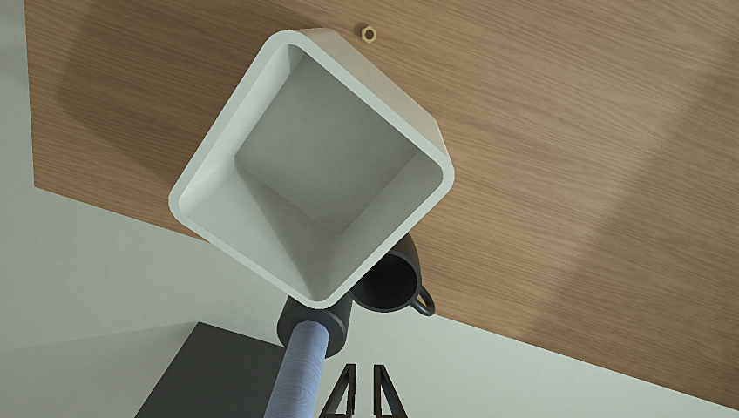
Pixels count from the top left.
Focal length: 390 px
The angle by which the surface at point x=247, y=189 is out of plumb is 0 degrees.
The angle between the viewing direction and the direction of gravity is 26 degrees.
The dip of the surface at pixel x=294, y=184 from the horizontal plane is 0 degrees.
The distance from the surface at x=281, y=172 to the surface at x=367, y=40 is 16 cm.
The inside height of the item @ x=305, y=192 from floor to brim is 12 cm.
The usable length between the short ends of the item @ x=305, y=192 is 16 cm.
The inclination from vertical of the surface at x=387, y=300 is 1 degree.
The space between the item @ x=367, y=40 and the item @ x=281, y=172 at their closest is 1 cm.
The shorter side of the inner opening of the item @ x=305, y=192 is 14 cm.
